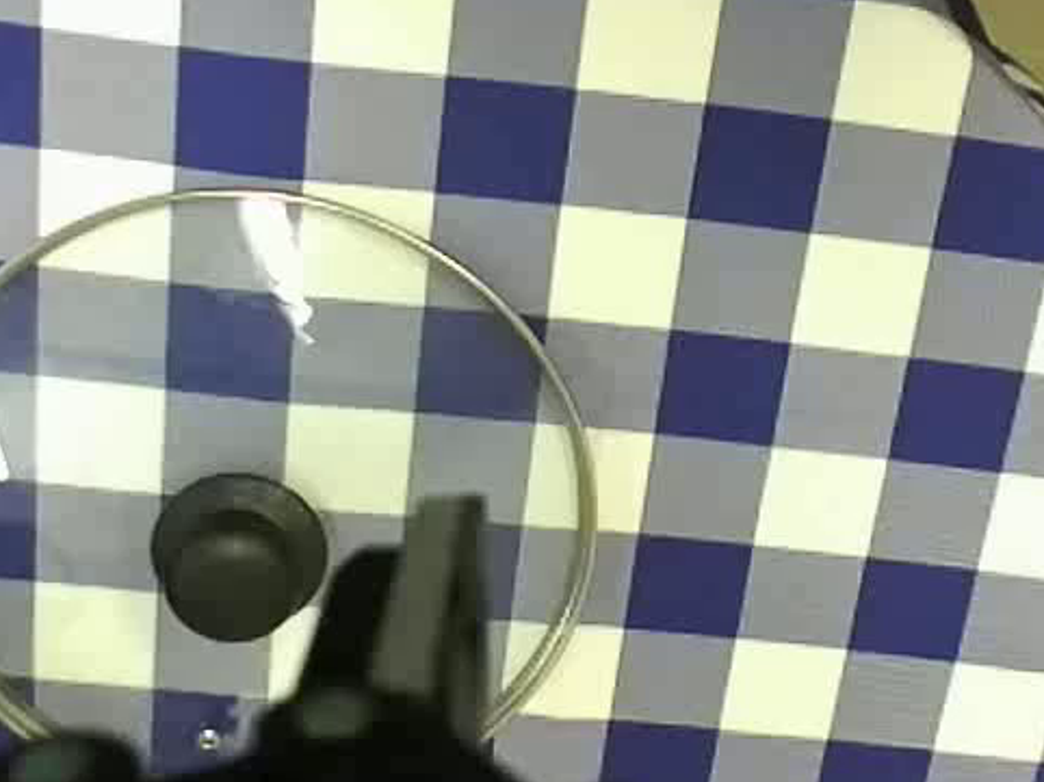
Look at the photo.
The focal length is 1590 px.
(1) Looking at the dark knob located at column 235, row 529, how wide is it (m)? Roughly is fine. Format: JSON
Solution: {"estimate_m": 0.05}
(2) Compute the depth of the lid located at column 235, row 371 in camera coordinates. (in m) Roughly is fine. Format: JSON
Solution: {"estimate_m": 0.56}
